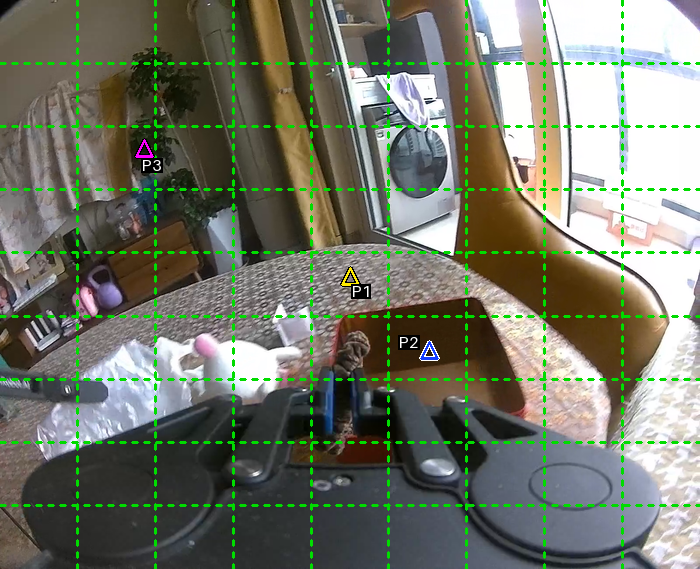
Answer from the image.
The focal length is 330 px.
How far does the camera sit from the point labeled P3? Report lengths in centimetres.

135.2

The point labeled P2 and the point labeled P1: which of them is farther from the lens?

point labeled P1

